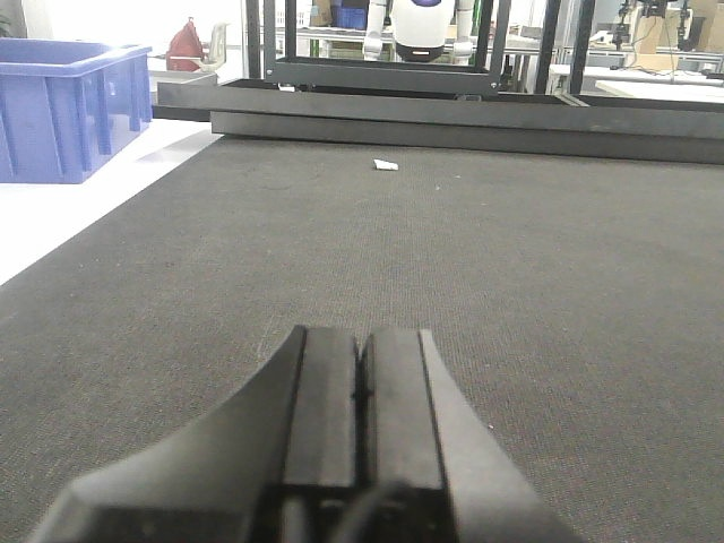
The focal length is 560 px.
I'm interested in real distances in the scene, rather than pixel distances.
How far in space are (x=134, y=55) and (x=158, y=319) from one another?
0.687 m

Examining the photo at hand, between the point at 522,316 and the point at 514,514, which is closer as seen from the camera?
the point at 514,514

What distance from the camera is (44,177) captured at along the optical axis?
774 mm

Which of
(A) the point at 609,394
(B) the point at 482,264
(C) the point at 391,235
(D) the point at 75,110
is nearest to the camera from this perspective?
(A) the point at 609,394

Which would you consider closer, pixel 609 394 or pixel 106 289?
pixel 609 394

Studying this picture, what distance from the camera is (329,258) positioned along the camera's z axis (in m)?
0.511

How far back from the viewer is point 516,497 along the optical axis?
0.229ft

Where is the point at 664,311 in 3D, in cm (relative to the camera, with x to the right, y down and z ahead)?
(24.6, 5.3, 44.1)

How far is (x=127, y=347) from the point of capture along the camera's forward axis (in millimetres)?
366

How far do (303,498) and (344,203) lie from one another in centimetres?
59.6

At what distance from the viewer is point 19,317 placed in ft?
1.310

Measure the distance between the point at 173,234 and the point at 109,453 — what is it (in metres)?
0.304

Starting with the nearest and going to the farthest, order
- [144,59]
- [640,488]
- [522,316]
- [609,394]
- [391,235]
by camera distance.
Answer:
[640,488] < [609,394] < [522,316] < [391,235] < [144,59]

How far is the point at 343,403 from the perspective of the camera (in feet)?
0.288

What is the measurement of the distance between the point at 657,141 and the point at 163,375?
84.9 centimetres

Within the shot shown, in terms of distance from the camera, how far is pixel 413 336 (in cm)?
11.0

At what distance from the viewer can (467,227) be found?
598 millimetres

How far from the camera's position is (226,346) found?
371 mm

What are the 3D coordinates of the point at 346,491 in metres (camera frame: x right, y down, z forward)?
(-0.001, 0.032, 0.073)

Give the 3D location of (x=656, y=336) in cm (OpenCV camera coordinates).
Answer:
(22.0, 6.6, 40.6)

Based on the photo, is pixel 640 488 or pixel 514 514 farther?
pixel 640 488

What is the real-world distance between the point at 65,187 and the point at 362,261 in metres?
0.493
